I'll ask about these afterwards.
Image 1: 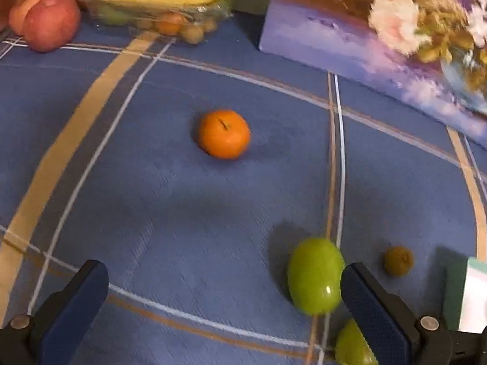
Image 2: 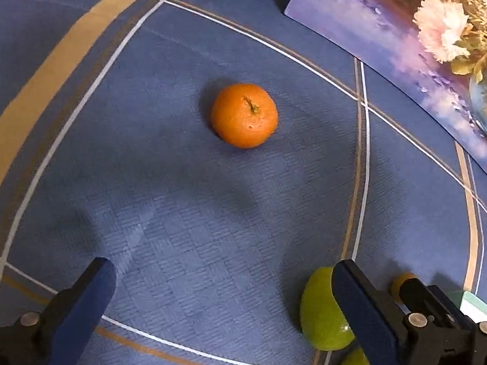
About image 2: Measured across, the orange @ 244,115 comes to 4 cm.
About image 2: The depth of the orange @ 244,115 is 15 cm.
